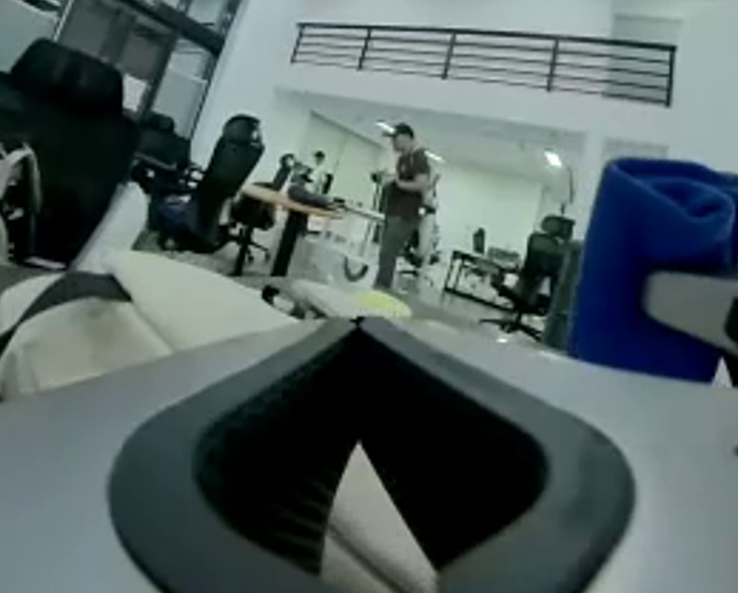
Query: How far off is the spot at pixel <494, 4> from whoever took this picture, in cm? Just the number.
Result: 505
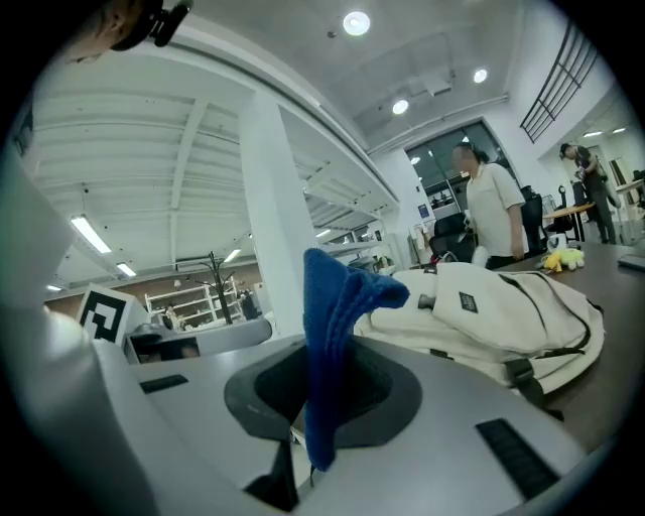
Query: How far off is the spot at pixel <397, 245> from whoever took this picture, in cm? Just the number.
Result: 531
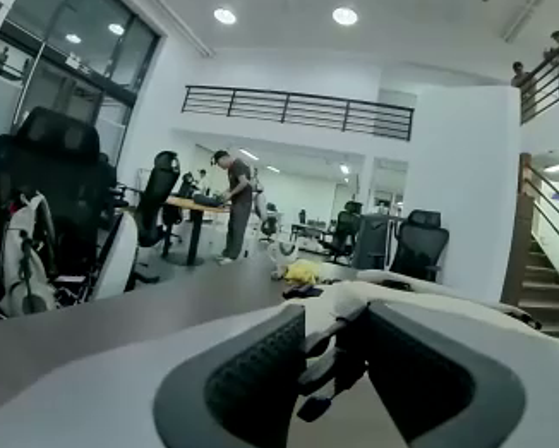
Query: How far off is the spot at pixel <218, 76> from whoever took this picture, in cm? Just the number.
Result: 636
